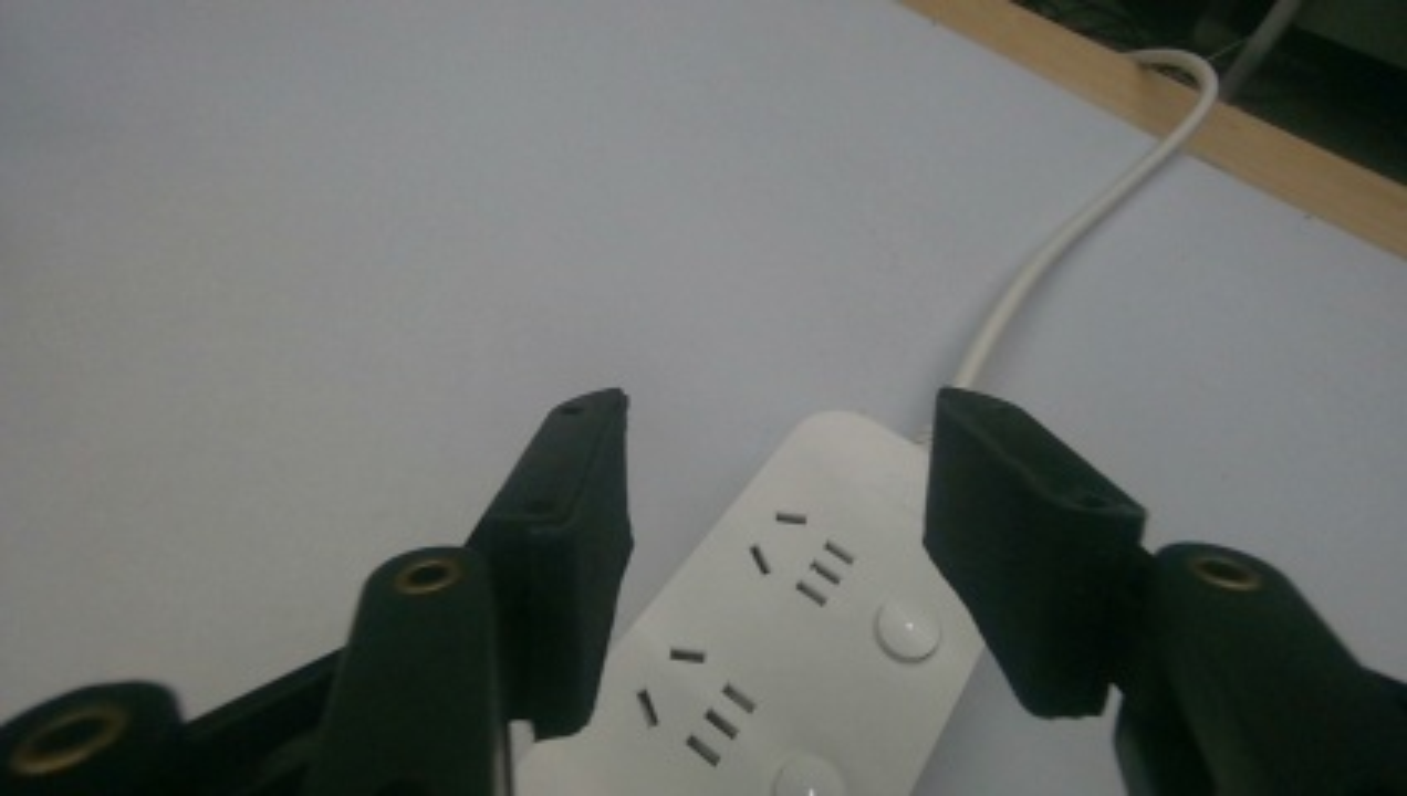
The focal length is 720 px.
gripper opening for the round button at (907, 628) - 14 mm
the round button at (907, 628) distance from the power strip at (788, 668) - 29 mm
